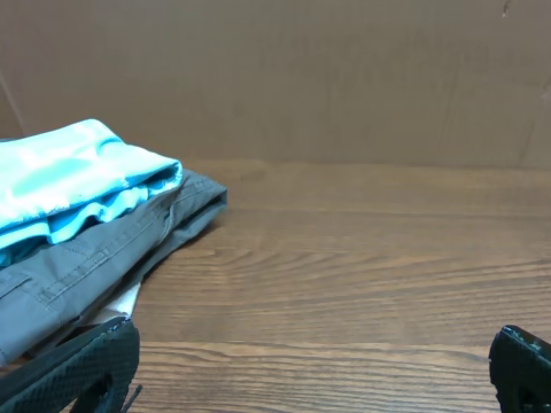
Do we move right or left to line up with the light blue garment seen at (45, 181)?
left
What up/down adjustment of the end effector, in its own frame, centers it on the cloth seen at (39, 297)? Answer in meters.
down by 0.091
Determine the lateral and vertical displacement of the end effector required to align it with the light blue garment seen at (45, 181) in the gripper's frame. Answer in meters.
left by 0.234 and down by 0.047
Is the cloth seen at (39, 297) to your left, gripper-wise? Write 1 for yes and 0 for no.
1
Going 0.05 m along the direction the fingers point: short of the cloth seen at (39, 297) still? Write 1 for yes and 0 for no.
1
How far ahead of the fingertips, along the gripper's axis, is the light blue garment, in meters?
0.223
